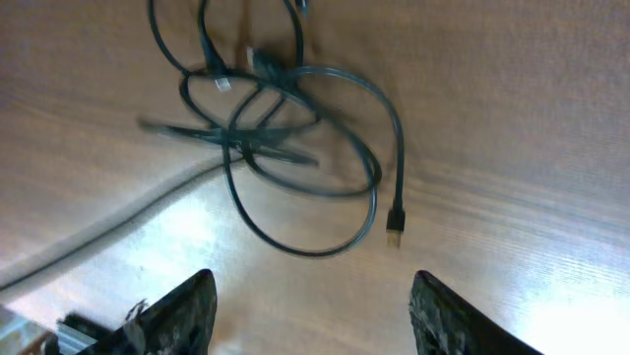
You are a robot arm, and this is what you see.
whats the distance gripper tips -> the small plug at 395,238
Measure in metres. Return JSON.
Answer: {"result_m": 0.210}
